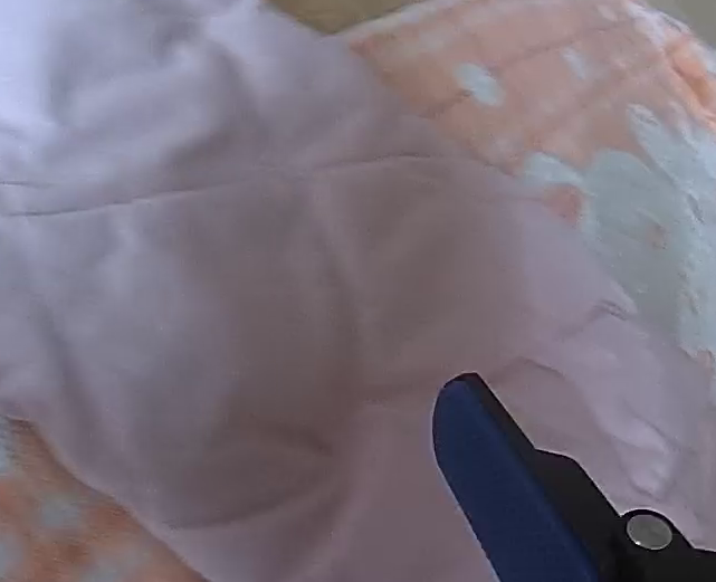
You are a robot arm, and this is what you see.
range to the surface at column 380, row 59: 10.8 inches
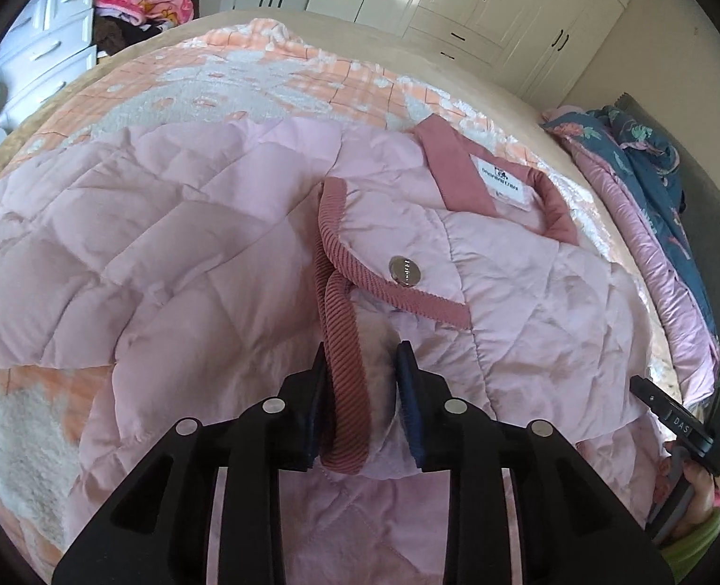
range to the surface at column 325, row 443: 3.4 inches
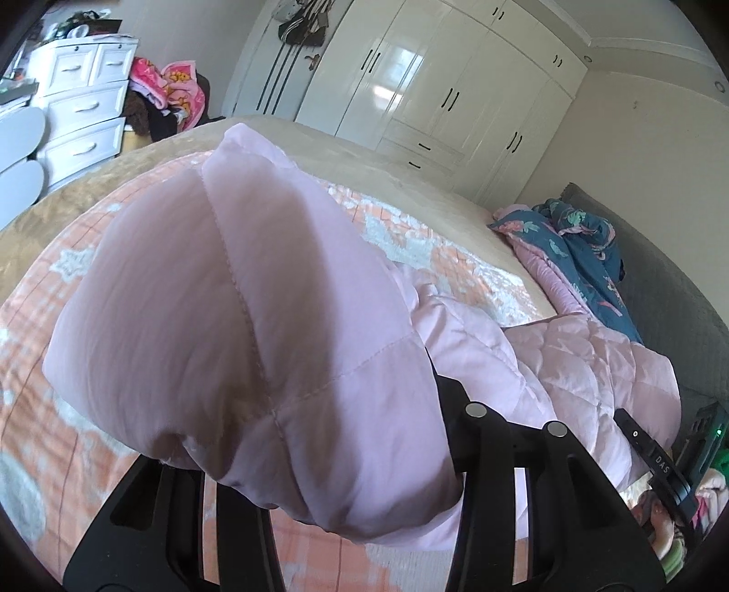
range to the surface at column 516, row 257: 45.3 inches
